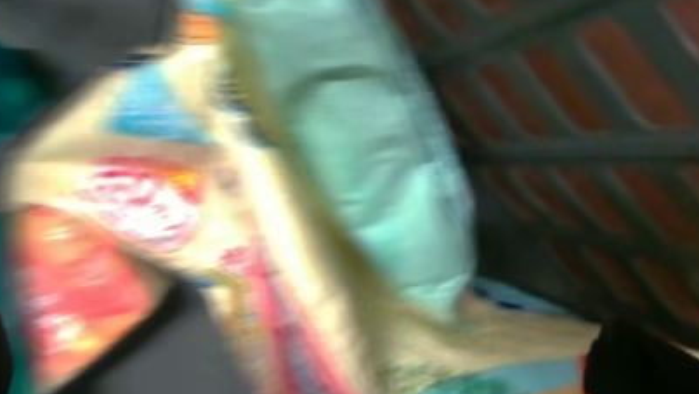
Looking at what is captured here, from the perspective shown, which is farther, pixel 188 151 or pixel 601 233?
pixel 601 233

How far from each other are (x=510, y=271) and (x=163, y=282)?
12.7 cm

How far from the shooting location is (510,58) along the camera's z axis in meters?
0.131

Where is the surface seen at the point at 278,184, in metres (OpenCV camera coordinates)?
(-0.015, -0.003, 0.119)

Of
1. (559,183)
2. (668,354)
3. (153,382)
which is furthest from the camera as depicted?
(153,382)

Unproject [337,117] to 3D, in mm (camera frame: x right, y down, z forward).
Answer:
(-3, -17, 122)

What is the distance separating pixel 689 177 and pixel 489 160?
7.2 centimetres

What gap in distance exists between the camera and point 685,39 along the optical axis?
9.1cm

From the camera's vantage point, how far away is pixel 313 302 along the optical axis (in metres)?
0.124

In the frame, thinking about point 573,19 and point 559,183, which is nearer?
point 573,19

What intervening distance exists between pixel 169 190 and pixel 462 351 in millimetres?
92

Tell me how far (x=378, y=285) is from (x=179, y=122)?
2.55 inches

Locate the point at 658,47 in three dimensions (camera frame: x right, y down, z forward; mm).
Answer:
(52, -25, 97)

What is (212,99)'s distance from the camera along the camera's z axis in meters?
0.116

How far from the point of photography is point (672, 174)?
0.397 feet

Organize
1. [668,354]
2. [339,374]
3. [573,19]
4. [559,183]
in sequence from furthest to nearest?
1. [559,183]
2. [339,374]
3. [573,19]
4. [668,354]

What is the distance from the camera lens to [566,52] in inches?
4.53

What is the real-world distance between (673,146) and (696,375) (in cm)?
5.2

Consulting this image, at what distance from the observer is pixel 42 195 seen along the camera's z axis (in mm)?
168

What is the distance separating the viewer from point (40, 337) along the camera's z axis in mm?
179

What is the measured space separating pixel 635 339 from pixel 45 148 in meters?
0.157

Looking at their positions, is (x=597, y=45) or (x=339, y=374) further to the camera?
(x=339, y=374)

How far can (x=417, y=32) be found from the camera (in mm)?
155
